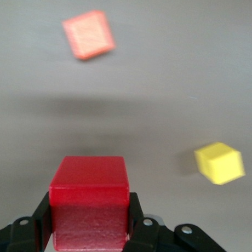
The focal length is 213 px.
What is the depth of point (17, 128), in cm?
34.8
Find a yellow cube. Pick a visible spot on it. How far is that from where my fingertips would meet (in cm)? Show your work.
Where the fingertips would meet: pixel (91, 203), depth ≈ 16.4 cm
Yellow cube: pixel (220, 162), depth ≈ 35.1 cm
Forward = object depth − fingertip depth = 35.1 − 16.4 = 18.7 cm
Right of the fingertips ≈ 20.3 cm
Down from the fingertips ≈ 0.3 cm
Straight-line distance = √(forward² + right² + down²) = √(18.7² + 20.3² + 0.3²) = 27.6 cm
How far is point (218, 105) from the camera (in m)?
0.38
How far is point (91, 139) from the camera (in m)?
0.37
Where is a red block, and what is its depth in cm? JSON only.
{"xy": [88, 200], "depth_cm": 13.2}
